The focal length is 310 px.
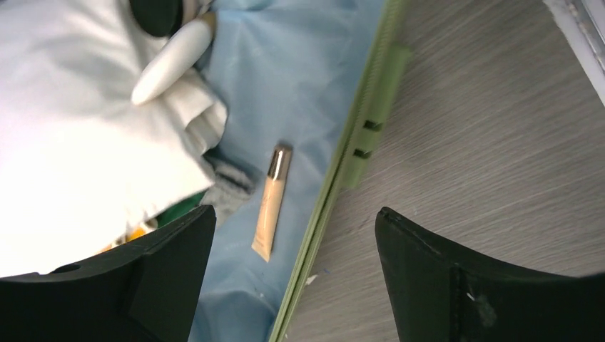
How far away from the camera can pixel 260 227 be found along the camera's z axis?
1.046 feet

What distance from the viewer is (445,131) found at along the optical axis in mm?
241

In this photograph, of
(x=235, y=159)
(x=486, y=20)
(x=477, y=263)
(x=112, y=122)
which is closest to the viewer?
(x=477, y=263)

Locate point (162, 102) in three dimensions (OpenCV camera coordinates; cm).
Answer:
(-11.0, -5.8, 24.8)

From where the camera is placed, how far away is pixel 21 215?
0.242 metres

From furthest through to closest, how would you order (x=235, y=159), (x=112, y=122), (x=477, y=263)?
(x=235, y=159)
(x=112, y=122)
(x=477, y=263)

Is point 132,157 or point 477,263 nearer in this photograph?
point 477,263

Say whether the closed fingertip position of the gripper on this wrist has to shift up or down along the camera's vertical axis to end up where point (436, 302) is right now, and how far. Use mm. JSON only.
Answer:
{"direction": "down", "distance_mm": 17}

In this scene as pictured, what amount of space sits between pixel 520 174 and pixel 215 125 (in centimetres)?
25.0

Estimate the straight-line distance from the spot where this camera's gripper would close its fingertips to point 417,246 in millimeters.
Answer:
67

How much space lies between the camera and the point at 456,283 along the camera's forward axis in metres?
0.074

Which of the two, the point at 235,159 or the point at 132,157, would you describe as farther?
the point at 235,159

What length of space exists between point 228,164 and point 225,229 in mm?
90

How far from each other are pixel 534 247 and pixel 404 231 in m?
0.201

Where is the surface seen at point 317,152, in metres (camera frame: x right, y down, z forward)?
(0.016, -0.020, 0.277)

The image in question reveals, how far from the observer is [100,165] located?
0.772ft

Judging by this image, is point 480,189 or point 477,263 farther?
point 480,189

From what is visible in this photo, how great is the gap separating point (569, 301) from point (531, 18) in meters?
0.229

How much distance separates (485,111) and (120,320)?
0.252 metres

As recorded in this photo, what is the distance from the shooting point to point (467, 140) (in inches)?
9.34

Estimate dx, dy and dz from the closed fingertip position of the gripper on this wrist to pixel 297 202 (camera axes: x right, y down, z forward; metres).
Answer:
(0.002, 0.009, 0.152)

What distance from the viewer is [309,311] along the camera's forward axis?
34.8cm

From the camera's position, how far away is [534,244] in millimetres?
241

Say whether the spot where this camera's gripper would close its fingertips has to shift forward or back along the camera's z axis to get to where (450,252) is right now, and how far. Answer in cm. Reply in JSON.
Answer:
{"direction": "back", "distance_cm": 6.1}

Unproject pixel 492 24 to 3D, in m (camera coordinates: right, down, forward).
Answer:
(0.134, -0.104, 0.211)

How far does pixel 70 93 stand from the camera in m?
0.234

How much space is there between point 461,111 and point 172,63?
0.225 m
